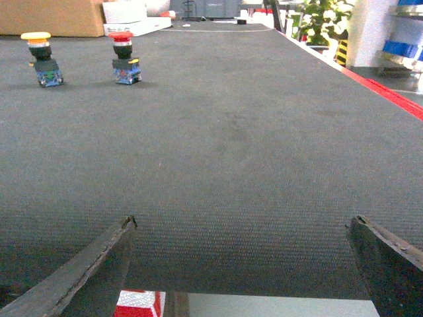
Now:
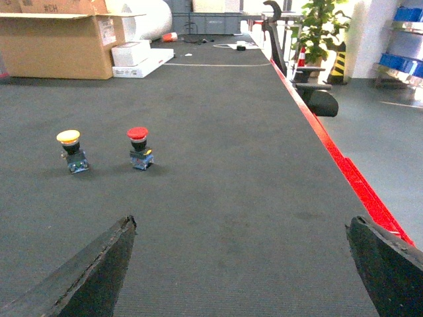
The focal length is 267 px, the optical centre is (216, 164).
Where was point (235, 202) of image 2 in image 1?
[239, 104]
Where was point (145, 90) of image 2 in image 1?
[137, 42]
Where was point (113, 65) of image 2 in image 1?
[104, 22]
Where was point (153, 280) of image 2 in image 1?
[128, 160]
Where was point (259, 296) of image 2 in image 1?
[275, 173]
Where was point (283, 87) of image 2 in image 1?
[288, 41]
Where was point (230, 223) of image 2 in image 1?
[233, 118]
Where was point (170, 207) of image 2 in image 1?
[157, 107]
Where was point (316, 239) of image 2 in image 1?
[345, 129]
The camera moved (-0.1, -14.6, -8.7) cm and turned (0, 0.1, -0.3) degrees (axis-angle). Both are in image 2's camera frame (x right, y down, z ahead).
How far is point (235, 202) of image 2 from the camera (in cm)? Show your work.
Match in image 1: (239, 104)
Lens distortion: small
Without the rotation = (239, 104) rotated by (0, -0.1, 0.3) degrees = (239, 104)
Parallax in y = 104 - 202 = -98 px
Pixels from centre = 104 - 164 = -60 px
Depth = (focal length * move down - pixels from centre * move ahead) / parallax = (267 * (-14.6) - (-60) * (-8.7)) / (-98) = (-3898.2 - 522) / (-98) = -4420.2 / (-98) = 45.1 cm
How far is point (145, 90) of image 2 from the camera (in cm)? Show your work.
Match in image 1: (137, 42)
Lens distortion: small
Without the rotation = (137, 42) rotated by (0, -0.1, 0.3) degrees = (137, 42)
Parallax in y = 42 - 90 = -48 px
Pixels from centre = 42 - 164 = -122 px
Depth = (focal length * move down - pixels from centre * move ahead) / parallax = (267 * (-14.6) - (-122) * (-8.7)) / (-48) = (-3898.2 - 1061.4) / (-48) = -4959.6 / (-48) = 103.3 cm
